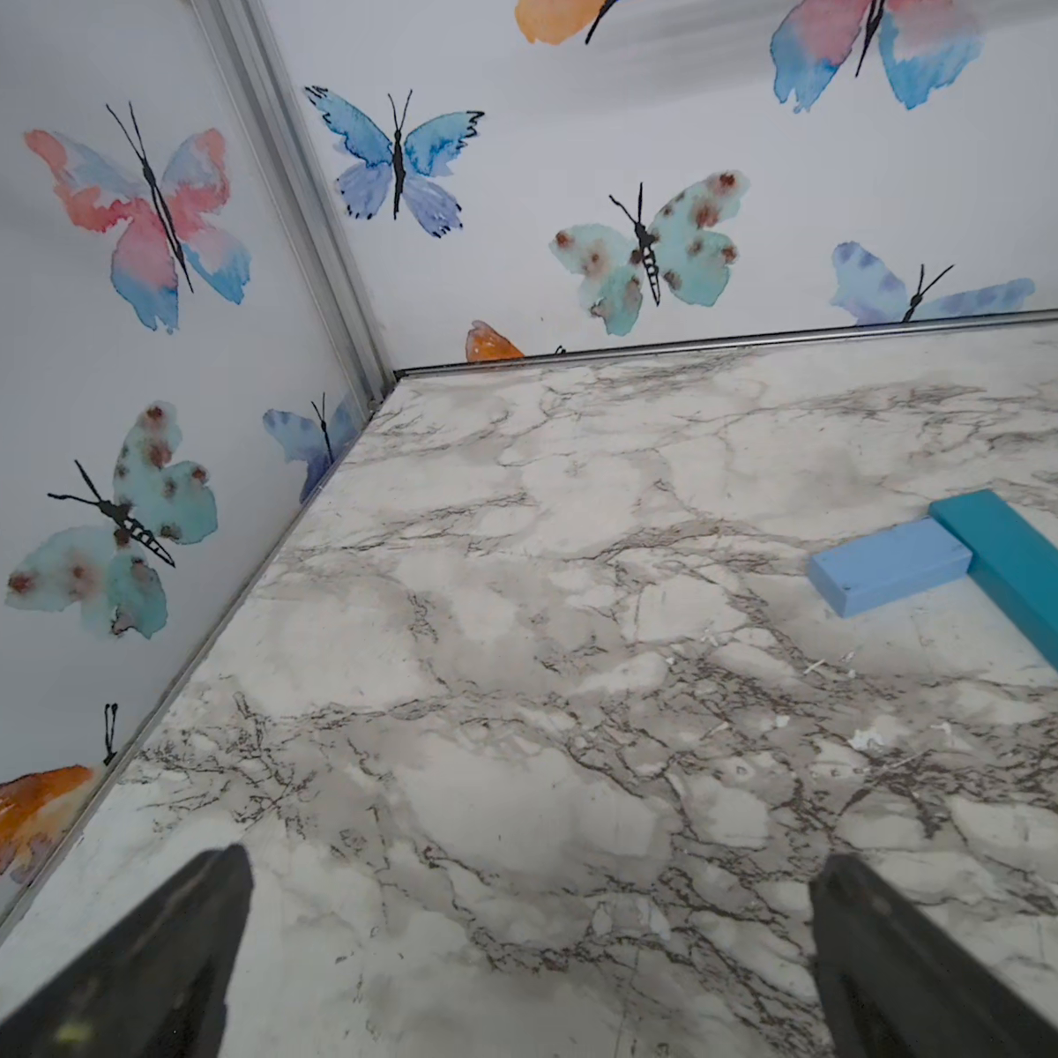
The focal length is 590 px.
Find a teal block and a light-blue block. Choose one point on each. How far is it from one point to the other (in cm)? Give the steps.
Teal block: pixel (1042, 589), depth ≈ 24.5 cm
Light-blue block: pixel (907, 560), depth ≈ 27.0 cm
Difference across the image ≈ 4.1 cm
Depth difference = 27.0 − 24.5 = 2.5 cm
Total distance = √(difference across the image² + depth difference²) = √(4.1² + 2.5²) = 4.8 cm
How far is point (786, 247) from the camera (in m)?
0.454
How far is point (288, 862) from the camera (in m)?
0.249
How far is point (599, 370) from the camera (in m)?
0.489
